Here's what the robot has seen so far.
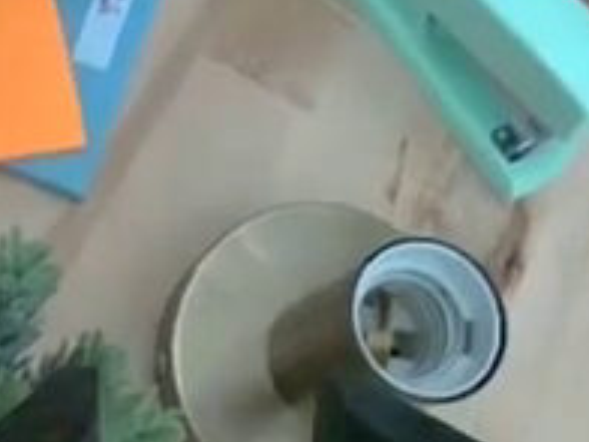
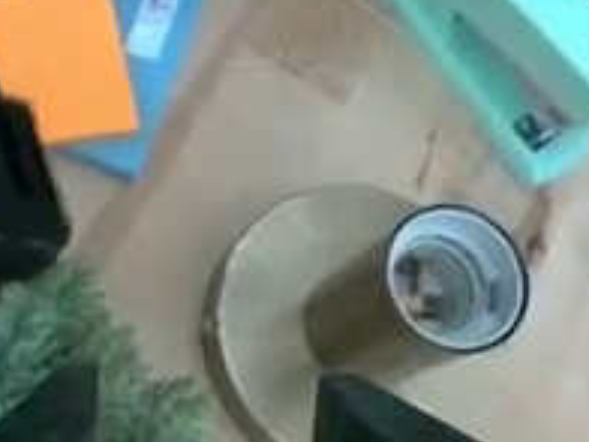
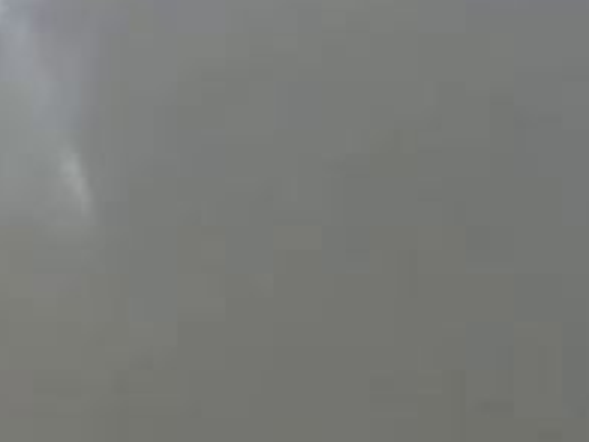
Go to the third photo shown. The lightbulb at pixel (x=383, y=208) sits 54 mm from the camera.
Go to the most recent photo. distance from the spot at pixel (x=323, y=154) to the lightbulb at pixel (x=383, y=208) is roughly 4 mm
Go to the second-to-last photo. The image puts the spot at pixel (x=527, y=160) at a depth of 371 mm.
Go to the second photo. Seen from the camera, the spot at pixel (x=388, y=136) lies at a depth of 364 mm.
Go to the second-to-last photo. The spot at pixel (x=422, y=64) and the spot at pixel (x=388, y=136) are 33 mm apart.
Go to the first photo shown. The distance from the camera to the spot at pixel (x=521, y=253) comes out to 347 mm.
